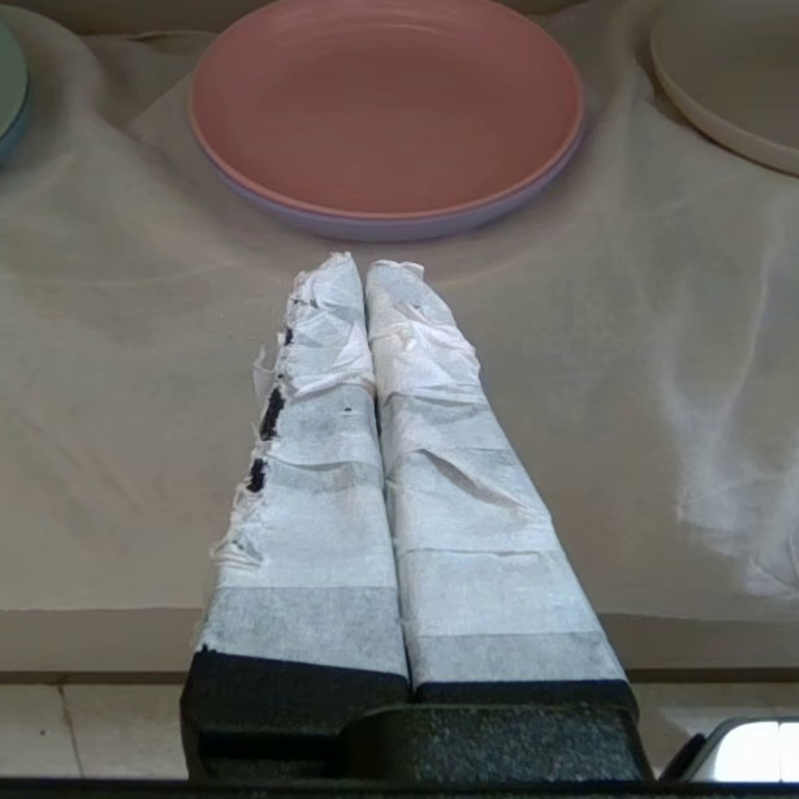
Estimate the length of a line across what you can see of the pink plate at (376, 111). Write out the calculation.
Physical size ~ 19.7 cm
Edges: (189, 111), (583, 111)
Apparent size = 583 - 189 = 394 px
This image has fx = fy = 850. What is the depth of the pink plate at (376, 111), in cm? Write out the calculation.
Distance from the camera = focal length * physical size / apparent size = 850 * 19.7 / 394 = 42.5 cm
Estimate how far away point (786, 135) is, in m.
0.434
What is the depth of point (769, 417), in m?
0.411
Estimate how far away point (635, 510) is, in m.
0.429
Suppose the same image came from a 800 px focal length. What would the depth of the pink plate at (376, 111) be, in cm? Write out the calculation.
Distance from the camera = focal length * physical size / apparent size = 800 * 19.7 / 394 = 40.0 cm
